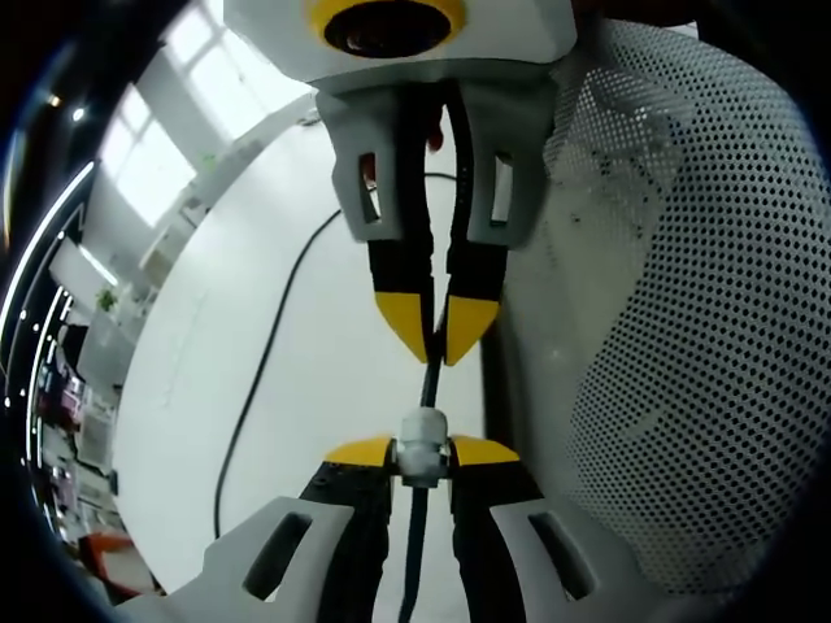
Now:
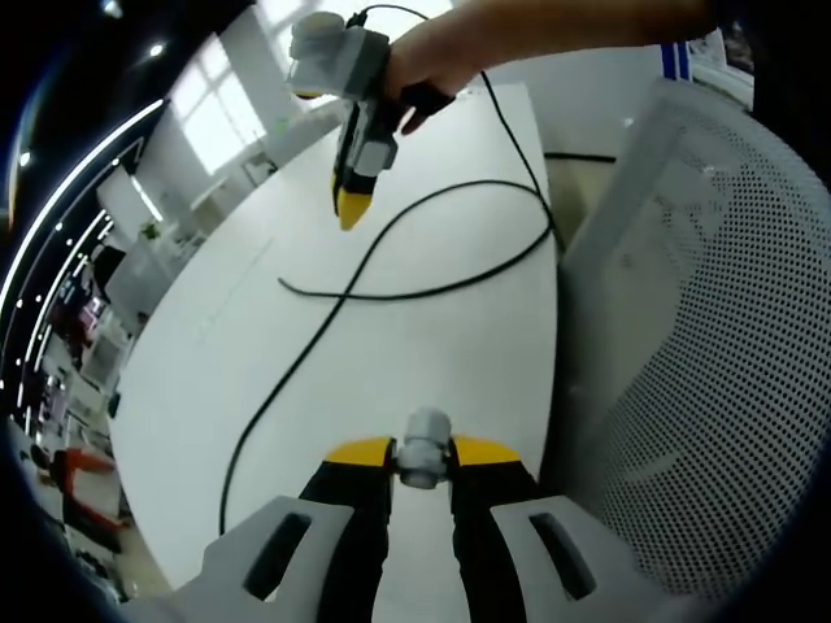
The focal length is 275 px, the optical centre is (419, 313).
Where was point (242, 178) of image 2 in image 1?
[181, 224]
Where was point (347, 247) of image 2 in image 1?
[271, 281]
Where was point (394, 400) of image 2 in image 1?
[330, 432]
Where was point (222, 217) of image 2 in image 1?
[169, 267]
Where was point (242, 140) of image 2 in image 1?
[175, 186]
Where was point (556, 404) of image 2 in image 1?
[493, 406]
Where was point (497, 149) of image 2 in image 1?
hidden
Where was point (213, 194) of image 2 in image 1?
[158, 246]
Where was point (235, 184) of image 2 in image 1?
[176, 232]
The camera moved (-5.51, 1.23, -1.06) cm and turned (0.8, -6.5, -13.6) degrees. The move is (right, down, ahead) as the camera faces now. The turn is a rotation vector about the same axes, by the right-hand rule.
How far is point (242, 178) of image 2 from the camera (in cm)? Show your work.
In image 1: (181, 224)
Lens distortion: too large to triangulate
Depth ≈ 260.4 cm
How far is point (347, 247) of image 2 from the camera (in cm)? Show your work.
In image 1: (271, 281)
Lens distortion: too large to triangulate
Depth ≈ 42.2 cm
